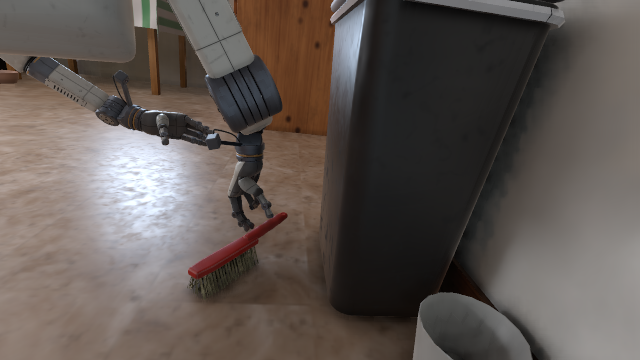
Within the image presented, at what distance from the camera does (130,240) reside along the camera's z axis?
2.325ft

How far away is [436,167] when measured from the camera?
0.459m

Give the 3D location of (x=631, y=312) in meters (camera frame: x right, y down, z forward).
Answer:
(0.332, 0.141, 0.326)

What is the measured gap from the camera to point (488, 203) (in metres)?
0.563

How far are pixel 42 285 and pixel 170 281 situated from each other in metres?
0.214

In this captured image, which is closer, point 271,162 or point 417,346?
point 417,346

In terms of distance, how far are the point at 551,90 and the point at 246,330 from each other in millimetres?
608

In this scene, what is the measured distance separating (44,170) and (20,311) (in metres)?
0.692

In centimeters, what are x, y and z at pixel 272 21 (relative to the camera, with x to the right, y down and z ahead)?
(-26.7, -89.0, 171.3)

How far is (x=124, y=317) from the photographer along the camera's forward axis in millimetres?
512

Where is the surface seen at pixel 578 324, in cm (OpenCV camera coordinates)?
(32.2, 18.0, 38.1)

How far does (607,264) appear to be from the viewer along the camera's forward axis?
0.353m

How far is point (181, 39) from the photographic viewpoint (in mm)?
3175

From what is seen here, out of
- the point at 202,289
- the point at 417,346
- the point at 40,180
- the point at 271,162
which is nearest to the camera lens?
the point at 417,346

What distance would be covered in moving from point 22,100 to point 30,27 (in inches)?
83.79

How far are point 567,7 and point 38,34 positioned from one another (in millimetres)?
705

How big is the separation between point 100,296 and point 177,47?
3458 millimetres

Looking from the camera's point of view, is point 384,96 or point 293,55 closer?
point 384,96

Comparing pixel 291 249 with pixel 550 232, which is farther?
pixel 291 249

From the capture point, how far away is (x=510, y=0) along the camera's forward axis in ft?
1.225

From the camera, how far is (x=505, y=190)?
20.59 inches

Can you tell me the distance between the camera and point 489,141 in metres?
0.448

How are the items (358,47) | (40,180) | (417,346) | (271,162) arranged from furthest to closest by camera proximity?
(271,162), (40,180), (417,346), (358,47)
